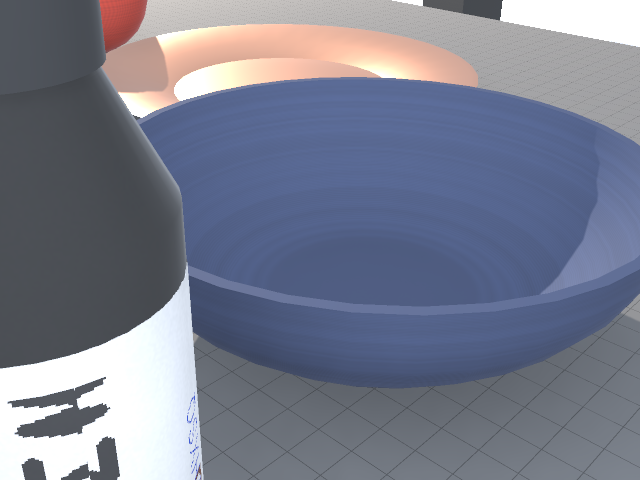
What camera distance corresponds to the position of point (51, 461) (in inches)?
4.11

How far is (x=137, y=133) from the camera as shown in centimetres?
10.8

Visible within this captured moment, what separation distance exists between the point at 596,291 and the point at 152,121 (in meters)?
0.146

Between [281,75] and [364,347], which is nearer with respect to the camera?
[364,347]

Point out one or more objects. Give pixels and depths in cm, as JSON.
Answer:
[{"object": "bowl", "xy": [399, 227], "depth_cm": 26.7}]

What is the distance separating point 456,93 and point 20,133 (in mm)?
206

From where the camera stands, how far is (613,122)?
1.258 feet

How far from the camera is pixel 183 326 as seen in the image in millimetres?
117

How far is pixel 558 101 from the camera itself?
412 mm

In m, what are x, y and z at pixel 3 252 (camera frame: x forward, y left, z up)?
(0.091, 0.038, -0.001)

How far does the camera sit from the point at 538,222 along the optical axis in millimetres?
249

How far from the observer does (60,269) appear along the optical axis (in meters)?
0.094

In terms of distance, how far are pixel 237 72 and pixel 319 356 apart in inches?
12.11

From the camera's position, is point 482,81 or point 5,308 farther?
point 482,81

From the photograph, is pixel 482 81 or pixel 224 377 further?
pixel 482 81

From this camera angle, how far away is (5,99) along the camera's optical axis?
0.091m

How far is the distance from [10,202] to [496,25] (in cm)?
53.3

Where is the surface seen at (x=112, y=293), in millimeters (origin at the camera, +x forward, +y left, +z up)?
(99, 27, -7)
